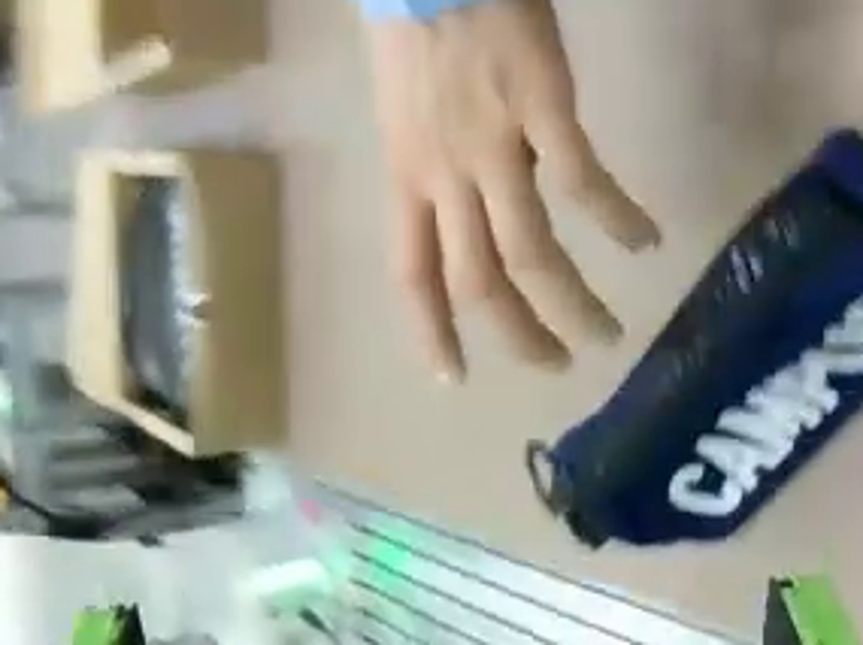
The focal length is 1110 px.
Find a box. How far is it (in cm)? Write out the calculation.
Pixel: (228, 410)
Endpoints: (175, 152), (175, 449)
Size in the image = 449 - 152 = 297 px
Real size ~ 24.8 cm
Distance = focal length * real size / size in the image = 1110 * 24.8 / 297 = 92.7 cm
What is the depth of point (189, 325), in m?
0.955
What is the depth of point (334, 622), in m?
1.151
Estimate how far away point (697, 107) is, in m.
0.505
